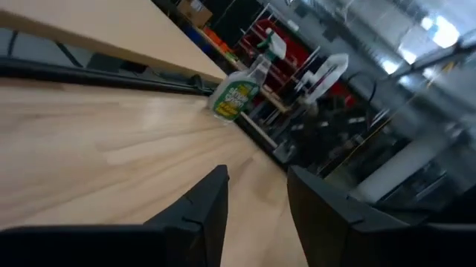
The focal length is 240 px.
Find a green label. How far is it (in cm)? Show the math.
Position in the image: (240, 91)
Edge pixels: (220, 115), (248, 81)
Size in the image = sqrt((248 - 220)**2 + (115 - 81)**2) = 44 px
Physical size ~ 12.6 cm
Distance = focal length * physical size / size in the image = 240 * 12.6 / 44 = 68.7 cm
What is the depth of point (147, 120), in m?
0.434
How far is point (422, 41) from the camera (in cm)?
370.5
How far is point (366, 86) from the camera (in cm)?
413.4
